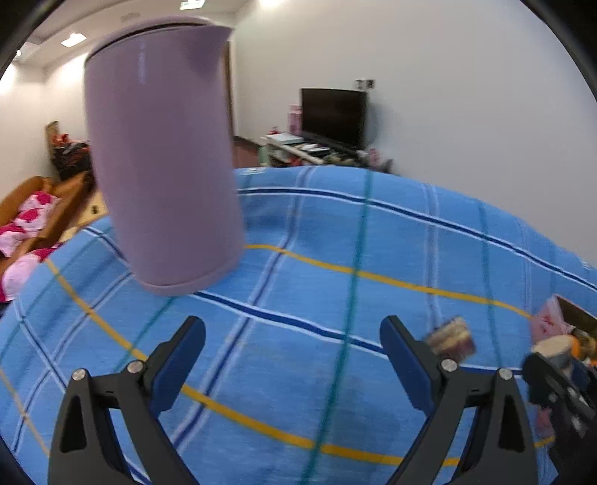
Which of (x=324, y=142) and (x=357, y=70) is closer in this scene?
(x=357, y=70)

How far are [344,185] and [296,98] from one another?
2373mm

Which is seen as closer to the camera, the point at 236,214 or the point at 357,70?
the point at 236,214

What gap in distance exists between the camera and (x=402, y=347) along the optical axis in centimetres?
8.6

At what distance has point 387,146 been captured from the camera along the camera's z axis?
138.1 cm

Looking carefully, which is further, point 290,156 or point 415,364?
point 290,156

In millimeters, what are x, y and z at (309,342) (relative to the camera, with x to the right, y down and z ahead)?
(12, 63, 156)

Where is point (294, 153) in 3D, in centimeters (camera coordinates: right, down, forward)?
(1.8, -83.2, 172.8)

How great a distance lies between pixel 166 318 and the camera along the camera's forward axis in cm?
16.9

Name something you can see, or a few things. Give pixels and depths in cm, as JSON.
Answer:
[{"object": "tall lilac kettle", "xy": [164, 157], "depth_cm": 12.6}]

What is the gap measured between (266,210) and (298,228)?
0.163 ft

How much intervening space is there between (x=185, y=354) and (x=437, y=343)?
157 mm

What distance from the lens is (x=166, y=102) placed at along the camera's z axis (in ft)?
0.34

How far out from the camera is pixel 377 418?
11.2 centimetres

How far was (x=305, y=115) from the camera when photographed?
177.5 cm

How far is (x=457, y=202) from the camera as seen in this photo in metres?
0.22

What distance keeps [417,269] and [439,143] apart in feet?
4.30

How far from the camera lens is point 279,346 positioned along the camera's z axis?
0.15 metres
